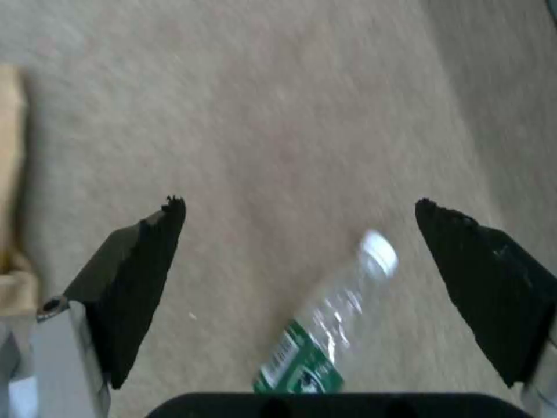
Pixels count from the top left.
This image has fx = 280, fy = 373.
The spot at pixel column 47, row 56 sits 293 millimeters from the camera.
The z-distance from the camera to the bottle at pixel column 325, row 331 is 258 millimeters.
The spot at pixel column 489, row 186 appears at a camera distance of 280 millimeters.
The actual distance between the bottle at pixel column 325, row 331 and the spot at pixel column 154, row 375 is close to 168 millimeters.
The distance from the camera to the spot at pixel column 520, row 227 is 277 millimeters.
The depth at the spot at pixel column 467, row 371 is 270 millimeters.
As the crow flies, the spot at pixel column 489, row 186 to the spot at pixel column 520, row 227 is 42 millimeters.
